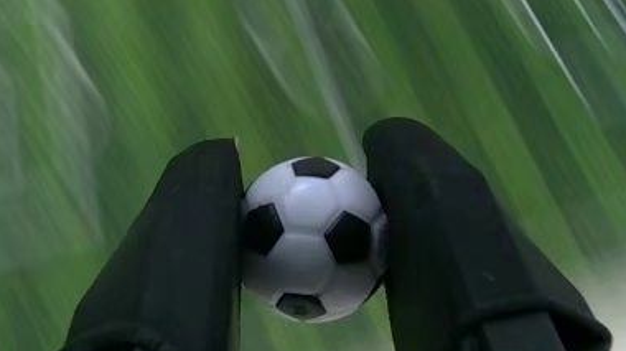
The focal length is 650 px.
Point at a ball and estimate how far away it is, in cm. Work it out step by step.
Position in the image: (315, 226)
Endpoints: (313, 157), (313, 322)
Span in pixels = 322 - 157 = 165 px
Physical span ≈ 2.2 cm
Distance = focal length · physical span / span in pixels = 650 · 2.2 / 165 = 8.7 cm
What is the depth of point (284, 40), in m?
0.207
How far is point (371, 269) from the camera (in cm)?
8.2
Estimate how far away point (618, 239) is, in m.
0.178
